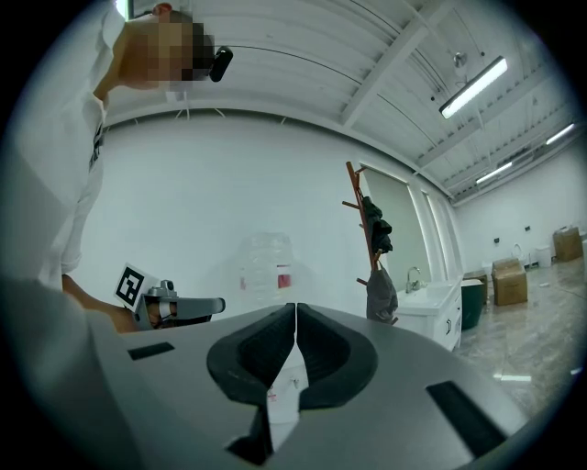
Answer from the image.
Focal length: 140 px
[INFO] the spot at pixel [357, 236] depth estimate (centimetres): 115.2
[INFO] the spot at pixel [285, 129] or the spot at pixel [233, 198] nearer camera: spot at pixel [233, 198]
[INFO] depth reading for the spot at pixel [314, 230] (centimetres): 102.5
[INFO] the spot at pixel [348, 183] distance to camera (centimetres): 131.8
[INFO] the spot at pixel [404, 283] z distance from camera (centimetres): 144.1
